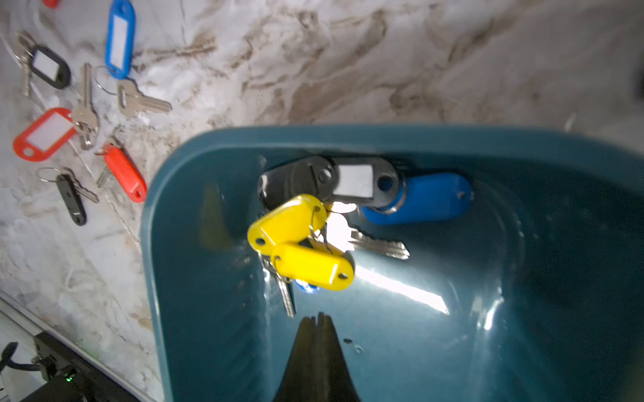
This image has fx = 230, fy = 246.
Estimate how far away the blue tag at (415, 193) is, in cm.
10.0
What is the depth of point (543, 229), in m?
0.084
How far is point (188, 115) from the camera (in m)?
0.153
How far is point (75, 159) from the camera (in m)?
0.208
